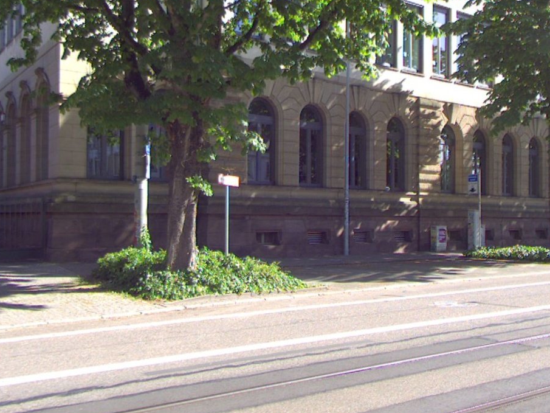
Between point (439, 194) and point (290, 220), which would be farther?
point (439, 194)

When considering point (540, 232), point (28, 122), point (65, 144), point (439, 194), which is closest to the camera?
point (65, 144)

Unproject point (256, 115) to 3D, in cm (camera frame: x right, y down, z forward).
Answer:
(-64, -306, 2099)

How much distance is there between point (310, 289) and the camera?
43.0ft

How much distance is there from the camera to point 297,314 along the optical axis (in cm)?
962

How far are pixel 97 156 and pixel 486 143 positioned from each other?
18439mm

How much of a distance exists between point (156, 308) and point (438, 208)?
17776 mm

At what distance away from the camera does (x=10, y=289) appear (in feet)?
38.9

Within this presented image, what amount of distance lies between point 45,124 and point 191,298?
9.45 meters

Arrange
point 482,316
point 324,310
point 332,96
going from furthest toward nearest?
point 332,96 → point 324,310 → point 482,316

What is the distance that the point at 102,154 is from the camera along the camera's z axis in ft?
60.3

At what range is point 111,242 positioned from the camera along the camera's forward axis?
1794cm

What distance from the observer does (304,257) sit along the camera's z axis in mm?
20036

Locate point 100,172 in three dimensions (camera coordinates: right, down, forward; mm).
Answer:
(-5397, -1004, 18366)

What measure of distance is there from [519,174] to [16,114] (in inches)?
906

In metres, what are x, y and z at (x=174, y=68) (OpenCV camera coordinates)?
(-1.86, -2.44, 10.97)

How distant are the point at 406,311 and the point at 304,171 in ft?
41.9

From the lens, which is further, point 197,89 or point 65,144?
point 65,144

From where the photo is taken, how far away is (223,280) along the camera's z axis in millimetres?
12088

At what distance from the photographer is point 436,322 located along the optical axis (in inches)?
345

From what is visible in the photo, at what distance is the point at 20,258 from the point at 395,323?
43.4ft

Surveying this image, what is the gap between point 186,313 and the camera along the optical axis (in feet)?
31.9

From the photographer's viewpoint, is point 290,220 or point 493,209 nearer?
point 290,220
